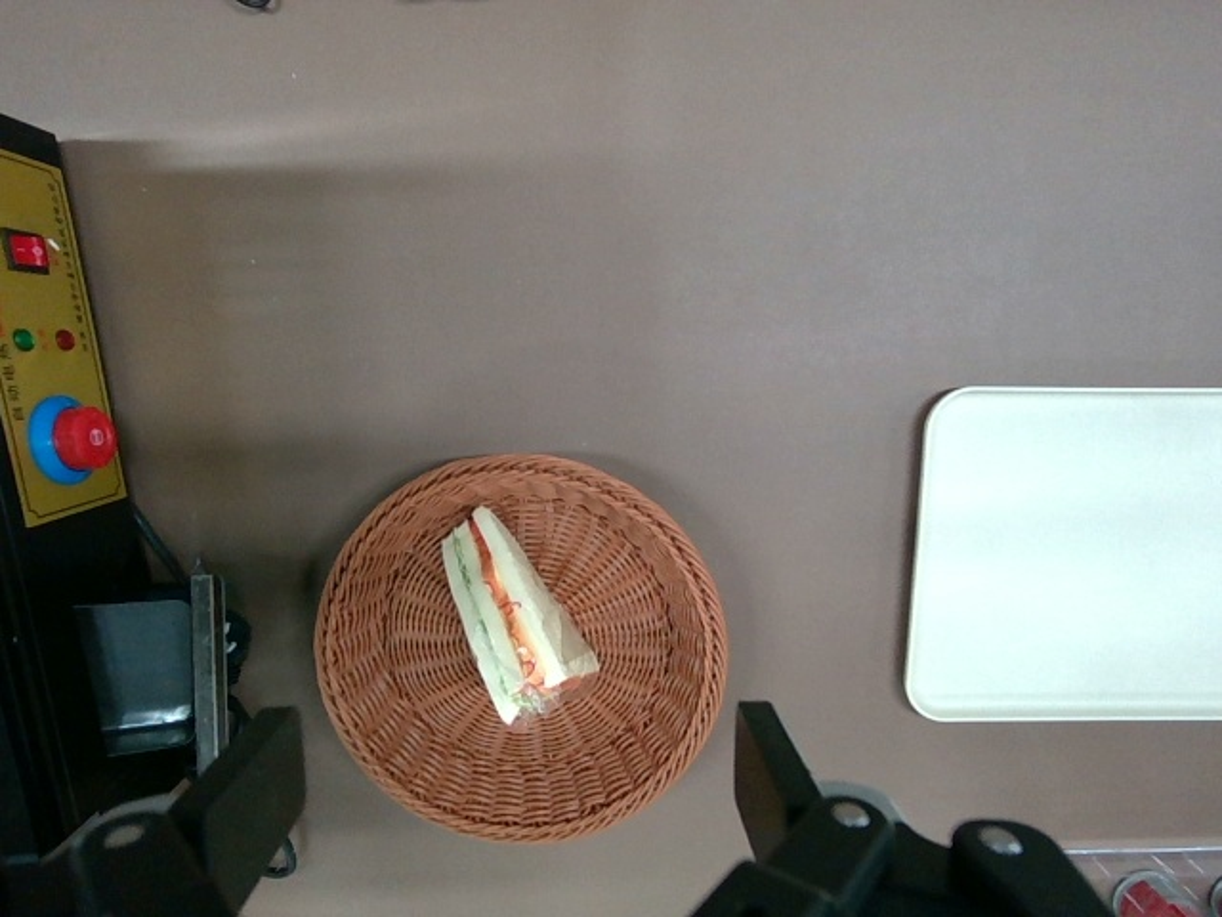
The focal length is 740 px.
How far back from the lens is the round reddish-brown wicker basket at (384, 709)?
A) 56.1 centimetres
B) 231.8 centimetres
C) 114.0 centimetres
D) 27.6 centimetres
A

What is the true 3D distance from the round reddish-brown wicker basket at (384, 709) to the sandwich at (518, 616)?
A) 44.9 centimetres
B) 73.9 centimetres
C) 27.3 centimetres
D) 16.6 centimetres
D

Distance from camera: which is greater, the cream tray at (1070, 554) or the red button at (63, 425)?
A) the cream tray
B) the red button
A

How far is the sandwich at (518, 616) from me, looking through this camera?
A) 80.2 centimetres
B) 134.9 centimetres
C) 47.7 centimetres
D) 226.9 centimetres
C

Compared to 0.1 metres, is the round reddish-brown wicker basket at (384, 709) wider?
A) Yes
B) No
A

